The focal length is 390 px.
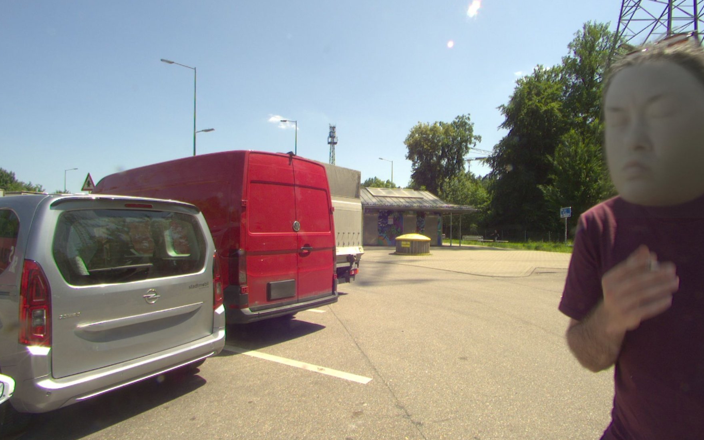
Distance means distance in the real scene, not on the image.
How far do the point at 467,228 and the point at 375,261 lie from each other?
4154cm

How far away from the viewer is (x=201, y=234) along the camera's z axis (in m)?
3.97

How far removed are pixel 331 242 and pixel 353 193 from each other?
11.0ft

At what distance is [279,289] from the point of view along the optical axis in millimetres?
5274

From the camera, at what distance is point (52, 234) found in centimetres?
286

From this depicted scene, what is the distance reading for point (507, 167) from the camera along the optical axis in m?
49.7

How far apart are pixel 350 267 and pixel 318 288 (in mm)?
3291

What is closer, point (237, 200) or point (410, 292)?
point (237, 200)

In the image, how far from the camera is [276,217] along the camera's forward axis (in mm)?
5300

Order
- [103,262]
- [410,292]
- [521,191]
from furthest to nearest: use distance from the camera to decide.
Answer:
1. [521,191]
2. [410,292]
3. [103,262]

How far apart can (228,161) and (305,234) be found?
4.63 feet

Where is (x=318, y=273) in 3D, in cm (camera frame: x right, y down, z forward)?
(-50, 77, 585)

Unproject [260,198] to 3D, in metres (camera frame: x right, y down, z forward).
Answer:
(-1.17, -0.27, 5.12)

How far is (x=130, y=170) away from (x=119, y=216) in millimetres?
4263

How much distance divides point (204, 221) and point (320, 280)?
2.32 m

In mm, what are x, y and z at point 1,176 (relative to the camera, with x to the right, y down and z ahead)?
(-59524, -7015, 68515)

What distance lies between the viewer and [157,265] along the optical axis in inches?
137

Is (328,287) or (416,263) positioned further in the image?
(416,263)

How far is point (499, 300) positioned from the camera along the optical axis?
8362 millimetres

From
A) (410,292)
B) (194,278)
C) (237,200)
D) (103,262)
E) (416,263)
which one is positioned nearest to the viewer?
(103,262)

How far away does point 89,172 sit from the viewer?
16361 millimetres

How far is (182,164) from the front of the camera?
231 inches
